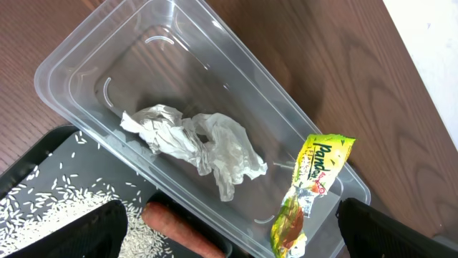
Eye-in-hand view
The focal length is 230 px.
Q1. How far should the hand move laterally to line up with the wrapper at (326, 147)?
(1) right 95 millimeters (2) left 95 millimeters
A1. (1) right 95 millimeters

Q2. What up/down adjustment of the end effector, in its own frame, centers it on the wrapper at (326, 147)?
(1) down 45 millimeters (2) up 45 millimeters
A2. (1) down 45 millimeters

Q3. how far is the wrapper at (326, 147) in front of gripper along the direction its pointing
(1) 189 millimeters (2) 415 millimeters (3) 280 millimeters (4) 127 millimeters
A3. (4) 127 millimeters

